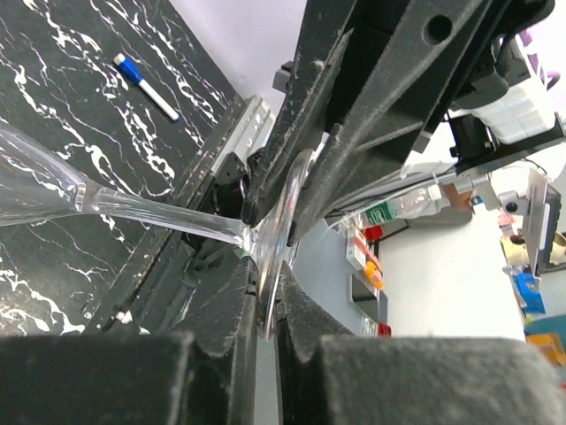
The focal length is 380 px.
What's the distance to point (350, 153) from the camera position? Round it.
5 in, roughly.

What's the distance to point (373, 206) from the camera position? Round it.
35 in, roughly.

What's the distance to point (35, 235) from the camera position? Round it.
13 in, roughly.

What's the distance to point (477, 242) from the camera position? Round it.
112 in, roughly.

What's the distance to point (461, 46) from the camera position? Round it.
5 in, roughly.

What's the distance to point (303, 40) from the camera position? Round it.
5 in, roughly.

